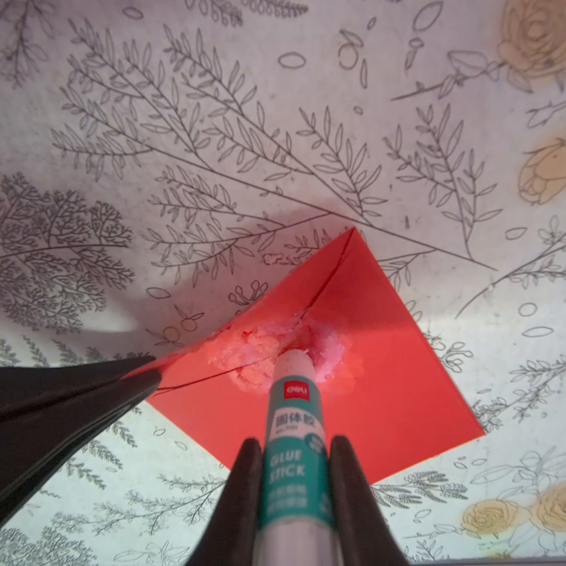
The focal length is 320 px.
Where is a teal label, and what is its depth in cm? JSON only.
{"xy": [297, 484], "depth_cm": 6.9}
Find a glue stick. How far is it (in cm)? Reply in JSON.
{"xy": [297, 525], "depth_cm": 6.3}
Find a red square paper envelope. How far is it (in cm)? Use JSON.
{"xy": [391, 399], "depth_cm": 14.6}
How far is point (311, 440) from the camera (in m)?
0.08
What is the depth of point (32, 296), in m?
0.12
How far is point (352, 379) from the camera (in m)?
0.14
